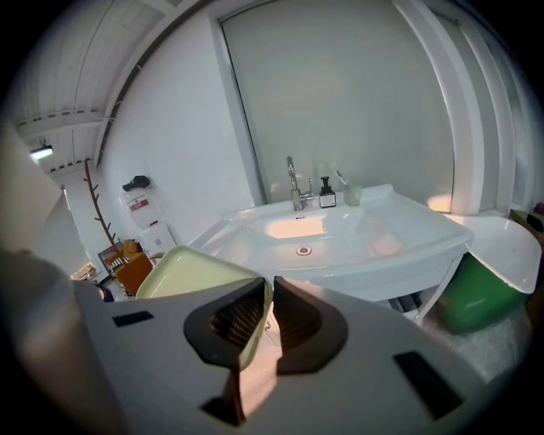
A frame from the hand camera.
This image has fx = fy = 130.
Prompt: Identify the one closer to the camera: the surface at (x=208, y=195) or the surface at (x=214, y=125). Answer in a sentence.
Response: The surface at (x=214, y=125) is nearer the lens.

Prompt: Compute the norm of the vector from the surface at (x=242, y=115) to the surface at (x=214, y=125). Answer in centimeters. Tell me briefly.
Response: About 20.3 cm apart.

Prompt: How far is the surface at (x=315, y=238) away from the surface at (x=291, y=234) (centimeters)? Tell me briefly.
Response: ~11.7 cm

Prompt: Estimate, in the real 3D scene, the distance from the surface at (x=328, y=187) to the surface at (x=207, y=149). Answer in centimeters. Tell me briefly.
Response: approx 73.1 cm

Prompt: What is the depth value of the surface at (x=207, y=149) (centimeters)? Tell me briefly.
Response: Looks like 70.0 cm.

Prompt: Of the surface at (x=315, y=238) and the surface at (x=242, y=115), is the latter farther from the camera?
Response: Yes

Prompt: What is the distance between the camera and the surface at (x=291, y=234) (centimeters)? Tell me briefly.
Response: Approximately 62.4 cm.

